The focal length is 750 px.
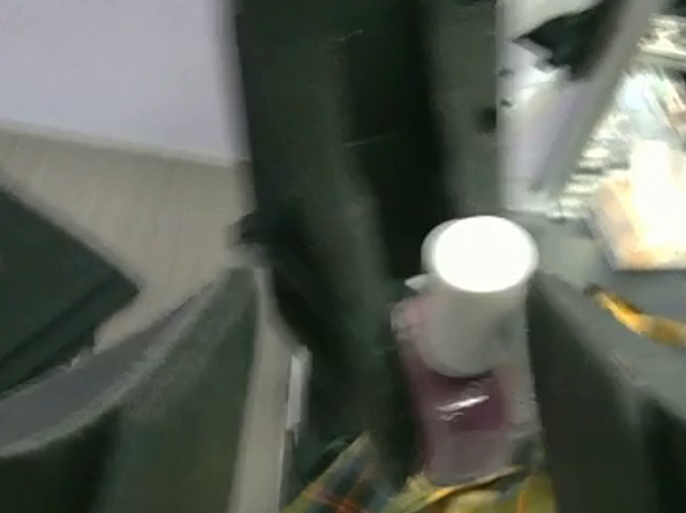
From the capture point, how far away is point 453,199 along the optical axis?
0.576 ft

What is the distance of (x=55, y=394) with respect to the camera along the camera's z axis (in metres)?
0.086

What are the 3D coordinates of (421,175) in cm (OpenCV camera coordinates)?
(2.2, -2.3, 20.5)

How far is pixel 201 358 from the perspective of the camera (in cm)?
10.9

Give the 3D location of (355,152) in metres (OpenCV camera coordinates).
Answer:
(0.004, -0.028, 0.200)

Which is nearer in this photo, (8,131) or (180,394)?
(180,394)

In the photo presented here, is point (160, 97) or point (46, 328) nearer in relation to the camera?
point (46, 328)

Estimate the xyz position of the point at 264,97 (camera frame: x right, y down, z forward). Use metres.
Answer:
(-0.018, -0.037, 0.172)

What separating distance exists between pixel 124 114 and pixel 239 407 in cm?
74.6

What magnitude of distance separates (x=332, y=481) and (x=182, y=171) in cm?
39.7

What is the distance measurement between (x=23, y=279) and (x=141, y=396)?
0.619m

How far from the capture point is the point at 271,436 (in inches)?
23.87

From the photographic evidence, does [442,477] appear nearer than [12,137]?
Yes

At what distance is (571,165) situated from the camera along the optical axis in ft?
2.780

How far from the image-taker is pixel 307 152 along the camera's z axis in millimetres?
173

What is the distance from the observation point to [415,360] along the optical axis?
0.147 metres

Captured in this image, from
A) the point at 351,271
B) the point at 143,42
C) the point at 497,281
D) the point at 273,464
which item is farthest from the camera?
the point at 143,42

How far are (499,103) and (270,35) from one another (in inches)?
2.27

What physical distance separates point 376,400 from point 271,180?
58mm

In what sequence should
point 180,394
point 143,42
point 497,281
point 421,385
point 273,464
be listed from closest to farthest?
point 180,394 < point 497,281 < point 421,385 < point 273,464 < point 143,42

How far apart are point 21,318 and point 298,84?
1.720ft

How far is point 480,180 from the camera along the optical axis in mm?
177

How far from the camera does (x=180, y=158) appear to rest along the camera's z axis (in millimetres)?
811
